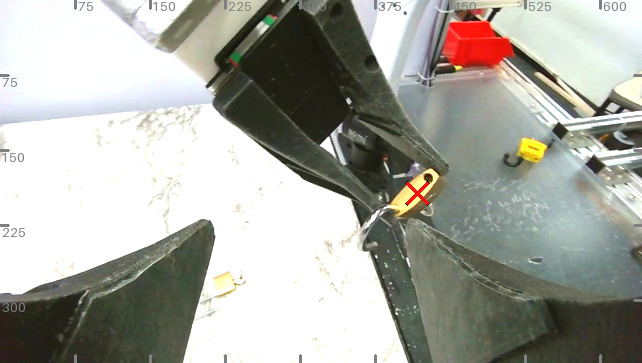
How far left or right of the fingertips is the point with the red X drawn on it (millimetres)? Right by 62 mm.
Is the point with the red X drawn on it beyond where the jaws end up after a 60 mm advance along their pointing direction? No.
